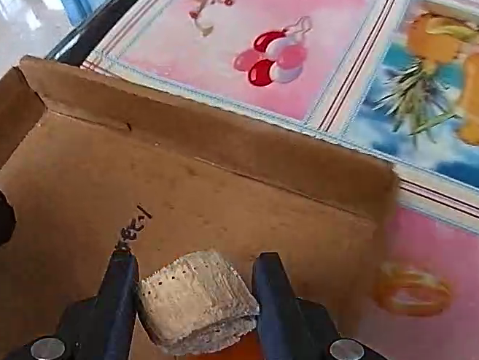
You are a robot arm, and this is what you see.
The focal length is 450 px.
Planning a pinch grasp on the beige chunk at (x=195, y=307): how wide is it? ~2.7 centimeters.
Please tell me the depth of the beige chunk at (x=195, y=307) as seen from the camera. ~10.4 centimeters.
